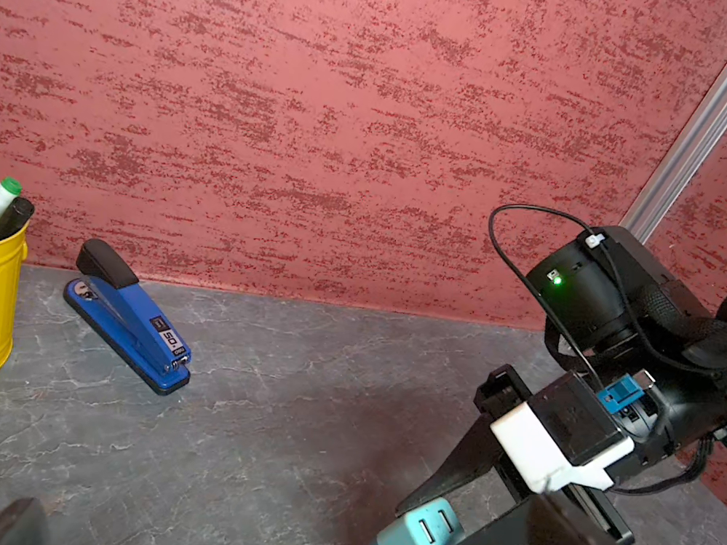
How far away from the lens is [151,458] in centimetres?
35.5

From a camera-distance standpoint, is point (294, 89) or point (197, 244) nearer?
point (294, 89)

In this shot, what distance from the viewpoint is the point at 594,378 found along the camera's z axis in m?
0.342

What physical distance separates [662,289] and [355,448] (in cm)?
26.9

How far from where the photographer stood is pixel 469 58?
0.563m

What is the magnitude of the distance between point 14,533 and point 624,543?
11.96 inches

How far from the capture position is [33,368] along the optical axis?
363 mm

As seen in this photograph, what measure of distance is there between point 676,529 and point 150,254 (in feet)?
2.061

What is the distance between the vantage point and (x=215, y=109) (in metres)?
0.471

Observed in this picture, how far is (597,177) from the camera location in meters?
0.765

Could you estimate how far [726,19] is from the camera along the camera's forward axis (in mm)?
700

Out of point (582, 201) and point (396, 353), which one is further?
point (582, 201)

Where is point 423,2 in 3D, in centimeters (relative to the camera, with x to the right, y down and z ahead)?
(5.8, -26.0, 50.4)

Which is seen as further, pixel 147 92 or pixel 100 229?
pixel 100 229

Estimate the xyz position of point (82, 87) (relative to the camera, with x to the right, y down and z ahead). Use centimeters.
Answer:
(-25.9, -16.0, 40.9)

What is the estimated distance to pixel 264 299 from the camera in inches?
23.18

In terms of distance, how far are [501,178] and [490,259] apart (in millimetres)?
126

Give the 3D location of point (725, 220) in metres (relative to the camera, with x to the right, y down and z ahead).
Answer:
(0.490, -0.071, 0.766)

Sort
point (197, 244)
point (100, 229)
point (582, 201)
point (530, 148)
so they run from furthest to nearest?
point (582, 201) > point (530, 148) > point (197, 244) > point (100, 229)

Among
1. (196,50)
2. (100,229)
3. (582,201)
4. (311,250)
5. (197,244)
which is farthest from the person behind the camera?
(582,201)

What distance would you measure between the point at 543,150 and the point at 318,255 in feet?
1.073

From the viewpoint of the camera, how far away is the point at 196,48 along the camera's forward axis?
0.433 metres

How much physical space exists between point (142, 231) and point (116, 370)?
167 mm
